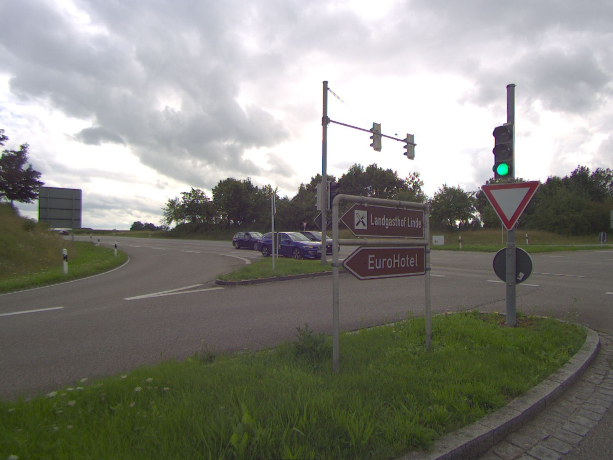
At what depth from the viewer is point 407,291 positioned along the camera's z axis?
9745 millimetres

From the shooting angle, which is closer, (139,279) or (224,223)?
(139,279)

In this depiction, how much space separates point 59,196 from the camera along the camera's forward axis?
3707 centimetres

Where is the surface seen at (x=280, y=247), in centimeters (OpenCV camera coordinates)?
(-149, 95, 2159)

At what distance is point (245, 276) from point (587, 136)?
8959mm

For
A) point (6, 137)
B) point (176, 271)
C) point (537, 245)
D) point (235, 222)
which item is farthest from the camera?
point (235, 222)

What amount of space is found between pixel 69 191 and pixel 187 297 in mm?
36334

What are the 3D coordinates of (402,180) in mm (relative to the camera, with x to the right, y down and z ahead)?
(17781, -8831, 70880)

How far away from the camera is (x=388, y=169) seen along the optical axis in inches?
2960

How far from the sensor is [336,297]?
8.84 meters

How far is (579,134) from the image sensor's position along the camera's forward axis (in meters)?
5.75

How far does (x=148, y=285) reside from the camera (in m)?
10.8

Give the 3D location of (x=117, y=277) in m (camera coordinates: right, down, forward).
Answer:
(-6.52, 1.58, 12.70)

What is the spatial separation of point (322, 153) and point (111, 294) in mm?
9802

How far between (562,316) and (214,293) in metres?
7.06

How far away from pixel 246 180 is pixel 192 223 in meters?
13.9

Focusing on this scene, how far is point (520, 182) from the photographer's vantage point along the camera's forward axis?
6135 millimetres

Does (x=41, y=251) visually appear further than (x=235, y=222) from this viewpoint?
No

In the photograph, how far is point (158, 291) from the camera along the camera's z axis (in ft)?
31.3

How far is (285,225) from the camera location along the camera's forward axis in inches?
2411

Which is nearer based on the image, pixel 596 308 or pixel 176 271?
pixel 596 308

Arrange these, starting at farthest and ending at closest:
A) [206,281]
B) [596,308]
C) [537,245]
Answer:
[206,281] > [596,308] > [537,245]

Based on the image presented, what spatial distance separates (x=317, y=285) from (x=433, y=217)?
43.6 m
